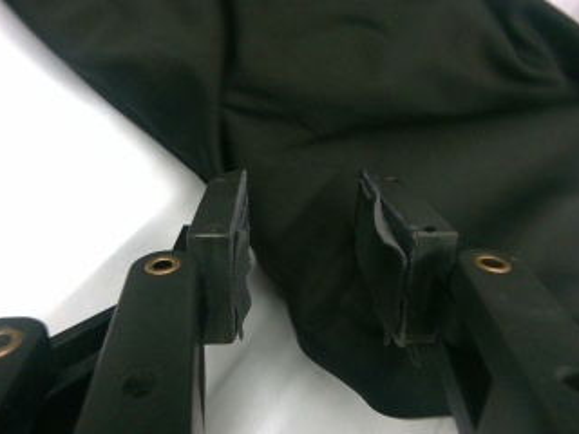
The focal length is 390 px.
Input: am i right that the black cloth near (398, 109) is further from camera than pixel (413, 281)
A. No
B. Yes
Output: B
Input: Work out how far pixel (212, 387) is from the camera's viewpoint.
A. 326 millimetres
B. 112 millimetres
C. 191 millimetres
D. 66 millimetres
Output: B
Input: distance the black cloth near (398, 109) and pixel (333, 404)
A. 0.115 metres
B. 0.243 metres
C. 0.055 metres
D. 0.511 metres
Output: A
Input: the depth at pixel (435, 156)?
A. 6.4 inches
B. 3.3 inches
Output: A
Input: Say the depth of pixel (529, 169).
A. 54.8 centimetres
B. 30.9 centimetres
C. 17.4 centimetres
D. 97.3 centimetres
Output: C
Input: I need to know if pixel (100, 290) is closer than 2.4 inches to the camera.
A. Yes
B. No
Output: B
